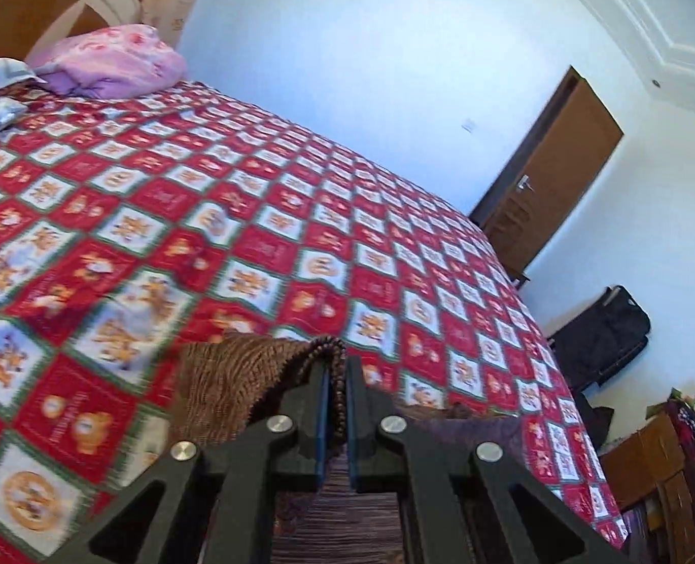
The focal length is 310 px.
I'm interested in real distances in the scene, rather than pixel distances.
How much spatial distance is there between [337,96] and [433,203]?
4.028 ft

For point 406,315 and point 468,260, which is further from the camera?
point 468,260

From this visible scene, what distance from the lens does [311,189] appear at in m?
0.726

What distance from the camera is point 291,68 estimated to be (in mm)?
1762

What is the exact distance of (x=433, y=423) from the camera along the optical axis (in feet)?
1.081

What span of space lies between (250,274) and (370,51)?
2053mm

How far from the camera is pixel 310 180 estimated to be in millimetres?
759

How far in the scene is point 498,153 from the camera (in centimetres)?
209.6

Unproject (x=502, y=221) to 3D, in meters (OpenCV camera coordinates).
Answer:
(1.250, -0.485, 2.246)

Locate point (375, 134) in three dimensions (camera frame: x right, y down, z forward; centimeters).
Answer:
(21.0, -106.4, 205.6)

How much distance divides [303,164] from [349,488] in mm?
790

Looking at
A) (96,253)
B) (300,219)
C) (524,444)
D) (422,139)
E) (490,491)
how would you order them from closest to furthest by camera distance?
(490,491) < (96,253) < (524,444) < (300,219) < (422,139)

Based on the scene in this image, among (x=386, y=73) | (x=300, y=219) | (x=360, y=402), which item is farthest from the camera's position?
(x=386, y=73)

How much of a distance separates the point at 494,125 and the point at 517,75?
478 mm

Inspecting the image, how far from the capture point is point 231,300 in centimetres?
36.2

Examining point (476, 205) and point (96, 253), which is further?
point (476, 205)

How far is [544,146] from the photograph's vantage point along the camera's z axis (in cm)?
188.2

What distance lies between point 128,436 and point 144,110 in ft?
2.731

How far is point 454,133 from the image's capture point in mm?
2032

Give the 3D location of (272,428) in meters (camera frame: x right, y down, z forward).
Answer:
(-0.020, 0.039, 0.073)

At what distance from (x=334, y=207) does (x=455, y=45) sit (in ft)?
6.345

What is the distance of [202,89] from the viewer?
3.395 feet

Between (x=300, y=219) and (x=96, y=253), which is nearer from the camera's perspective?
(x=96, y=253)
